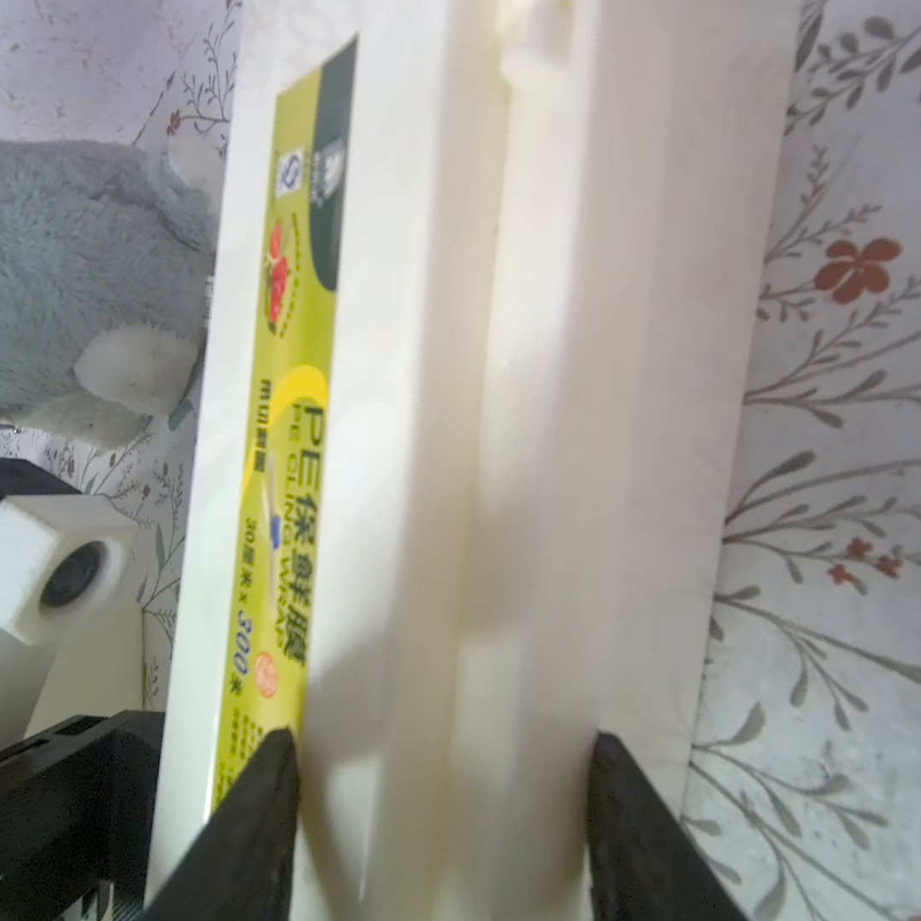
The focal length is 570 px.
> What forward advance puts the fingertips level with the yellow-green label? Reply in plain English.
1.0 inches from the fingertips.
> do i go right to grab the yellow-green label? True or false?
false
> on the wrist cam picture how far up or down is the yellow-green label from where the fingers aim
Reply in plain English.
Offset is 1.0 inches up.
